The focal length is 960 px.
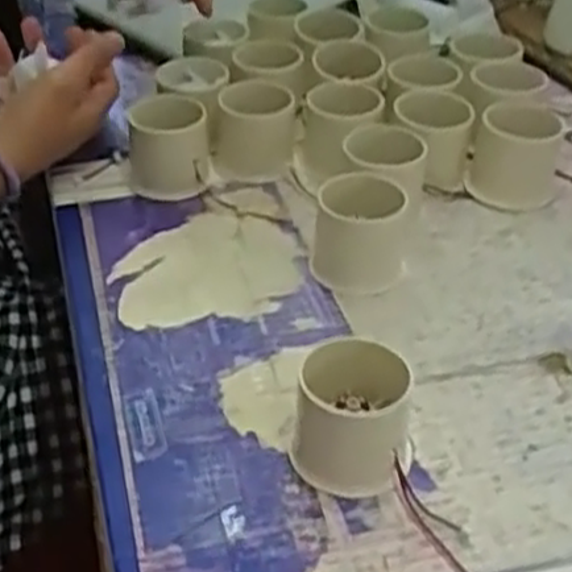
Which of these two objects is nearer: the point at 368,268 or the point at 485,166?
the point at 368,268

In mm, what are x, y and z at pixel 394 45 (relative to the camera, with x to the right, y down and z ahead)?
(80, -177, 714)

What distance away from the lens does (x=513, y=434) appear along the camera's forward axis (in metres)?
0.477

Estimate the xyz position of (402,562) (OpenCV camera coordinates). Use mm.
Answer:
(49, 116, 416)

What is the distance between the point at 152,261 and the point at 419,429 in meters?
0.194

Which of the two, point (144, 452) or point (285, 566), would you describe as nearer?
point (285, 566)

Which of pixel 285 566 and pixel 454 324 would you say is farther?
pixel 454 324

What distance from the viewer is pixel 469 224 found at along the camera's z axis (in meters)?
0.618

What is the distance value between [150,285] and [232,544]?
18.6cm

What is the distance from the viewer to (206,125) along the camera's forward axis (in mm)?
616

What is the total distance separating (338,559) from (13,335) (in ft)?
1.113

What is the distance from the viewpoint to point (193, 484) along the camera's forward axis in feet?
1.449

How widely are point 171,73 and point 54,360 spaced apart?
0.219 metres

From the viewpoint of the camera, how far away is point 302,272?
1.894 feet

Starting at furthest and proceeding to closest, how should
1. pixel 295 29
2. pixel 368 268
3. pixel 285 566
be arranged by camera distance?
1. pixel 295 29
2. pixel 368 268
3. pixel 285 566

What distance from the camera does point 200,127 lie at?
60.6cm

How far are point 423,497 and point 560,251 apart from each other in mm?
217

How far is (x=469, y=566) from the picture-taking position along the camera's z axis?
0.421 m

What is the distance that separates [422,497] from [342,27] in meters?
0.422

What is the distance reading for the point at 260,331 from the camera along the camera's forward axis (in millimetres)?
528

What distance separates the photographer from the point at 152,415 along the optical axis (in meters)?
0.484

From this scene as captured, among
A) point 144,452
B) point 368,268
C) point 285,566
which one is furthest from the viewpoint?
point 368,268

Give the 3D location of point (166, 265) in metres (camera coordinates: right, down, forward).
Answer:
(-0.071, -0.012, 0.571)
